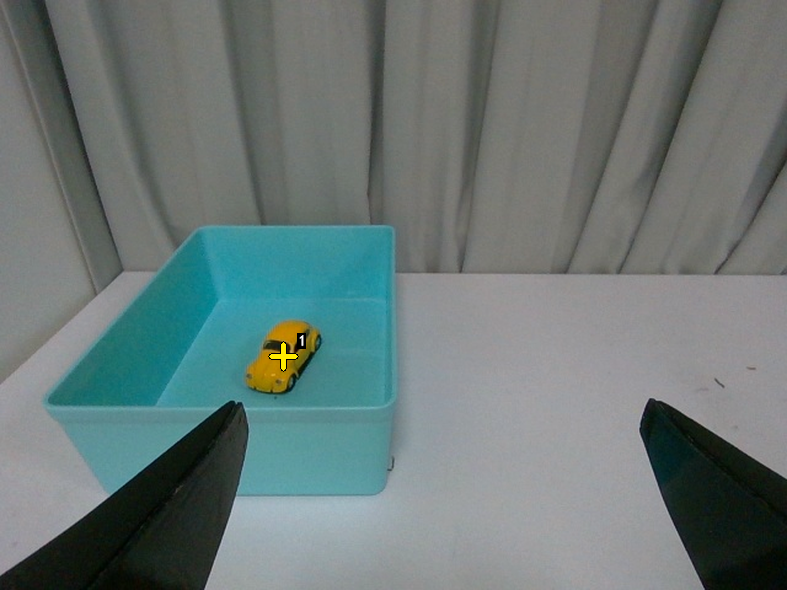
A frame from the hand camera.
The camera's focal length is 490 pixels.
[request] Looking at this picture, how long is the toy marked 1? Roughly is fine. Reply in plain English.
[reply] around 81 millimeters
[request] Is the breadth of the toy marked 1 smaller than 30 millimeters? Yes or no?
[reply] No
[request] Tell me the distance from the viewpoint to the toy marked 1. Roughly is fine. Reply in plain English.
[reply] About 457 millimeters.
